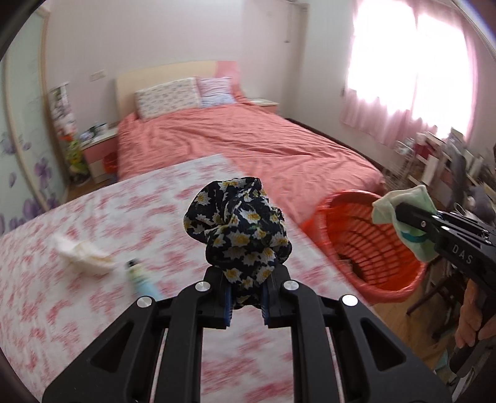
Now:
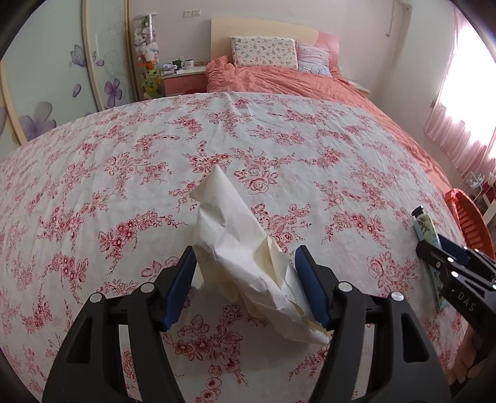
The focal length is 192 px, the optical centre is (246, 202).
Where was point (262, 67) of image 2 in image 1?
[167, 115]
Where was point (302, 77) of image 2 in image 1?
[205, 114]
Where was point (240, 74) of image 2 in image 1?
[146, 130]
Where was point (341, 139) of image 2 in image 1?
[166, 213]
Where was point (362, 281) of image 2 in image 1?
hidden
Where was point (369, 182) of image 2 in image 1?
[175, 251]
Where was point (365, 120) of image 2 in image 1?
[210, 170]
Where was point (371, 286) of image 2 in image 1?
hidden
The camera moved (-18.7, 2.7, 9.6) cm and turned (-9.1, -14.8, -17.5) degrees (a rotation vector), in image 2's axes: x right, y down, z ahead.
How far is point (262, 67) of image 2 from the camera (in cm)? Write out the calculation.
Match in image 1: (167, 115)
Lens distortion: too large to triangulate
Estimated depth ≈ 147.6 cm
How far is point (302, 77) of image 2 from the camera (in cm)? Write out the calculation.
Match in image 1: (205, 114)
Lens distortion: too large to triangulate
Estimated depth ≈ 144.7 cm
